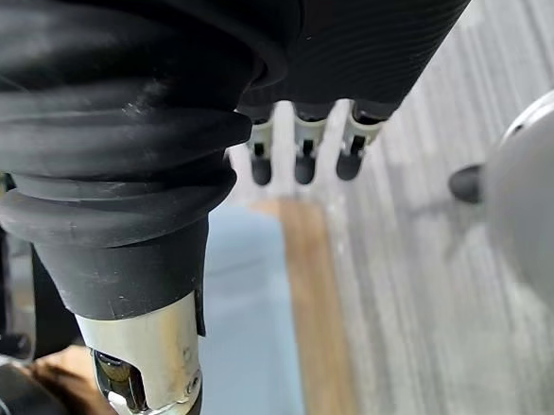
1. How far apart, point to point, are the spot at pixel x=348, y=87 and the spot at pixel x=361, y=256, in cm? No need to be exact. Reply in plain English.
Straight-line distance, the spot at pixel x=348, y=87 to the spot at pixel x=361, y=256: 57 centimeters.
2. How much depth separates the spot at pixel x=157, y=88 from the spot at pixel x=492, y=388, in cm? No need to be exact. Use a full sentence.
From the camera, the spot at pixel x=492, y=388 is more distant than the spot at pixel x=157, y=88 by 45 centimeters.
3. Let me know whether the spot at pixel x=361, y=256 is farther from the camera than 34 centimeters.
yes
4. The spot at pixel x=348, y=87: how much farther than the spot at pixel x=87, y=295, in cm? No need to be exact. Use a full sentence.
The depth gap between the spot at pixel x=87, y=295 and the farther spot at pixel x=348, y=87 is 4 centimeters.
5. I want to know how far the spot at pixel x=157, y=88 is from the spot at pixel x=474, y=390. (Unit: cm) No need to be exact. Use a full sentence.
In the real scene, the spot at pixel x=157, y=88 and the spot at pixel x=474, y=390 are separated by 70 centimeters, point to point.
6. What's the camera's distance to the spot at pixel x=474, y=390, in cm? No need to be exact. Use a full sentence.
The spot at pixel x=474, y=390 lies at roughly 52 centimeters from the camera.
